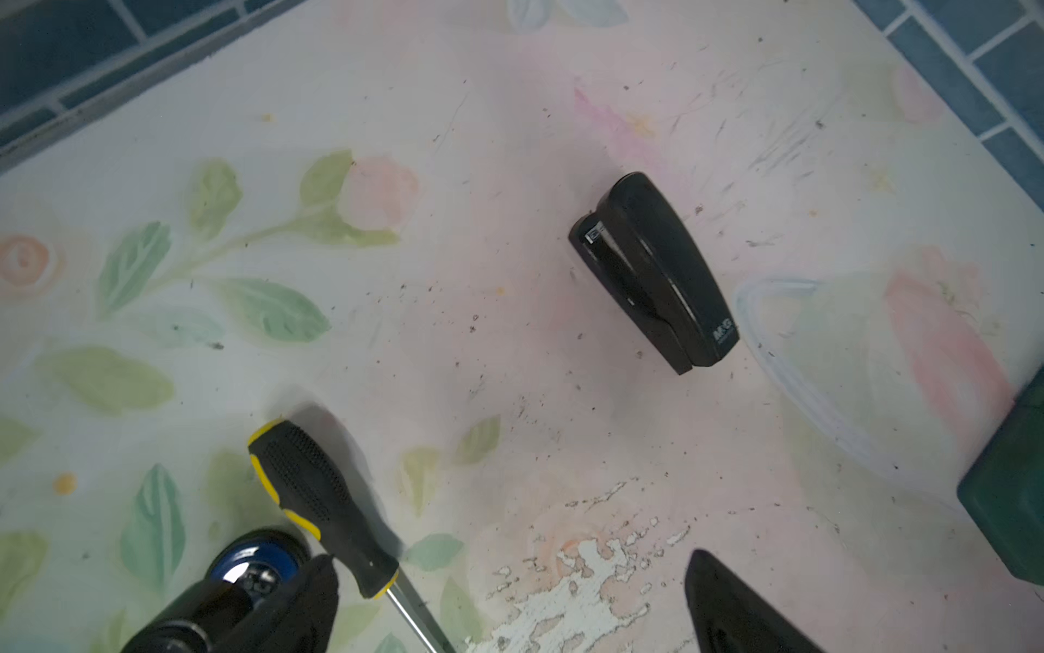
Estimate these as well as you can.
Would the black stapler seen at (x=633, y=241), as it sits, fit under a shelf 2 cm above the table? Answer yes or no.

no

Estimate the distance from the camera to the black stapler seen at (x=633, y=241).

approximately 17.9 cm

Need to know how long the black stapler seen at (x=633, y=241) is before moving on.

approximately 9.7 cm

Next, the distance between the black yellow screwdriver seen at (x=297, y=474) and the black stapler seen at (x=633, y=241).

approximately 18.0 cm

